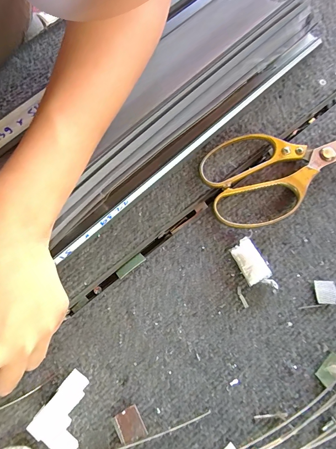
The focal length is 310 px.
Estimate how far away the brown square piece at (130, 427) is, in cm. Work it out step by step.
Edges: (122, 410), (136, 441)
Physical span ≈ 2.5 cm
Span in the image = √((136 - 122)² + (441 - 410)²) = 34 px
Distance = focal length × physical span / span in the image = 310 × 2.5 / 34 = 22.8 cm
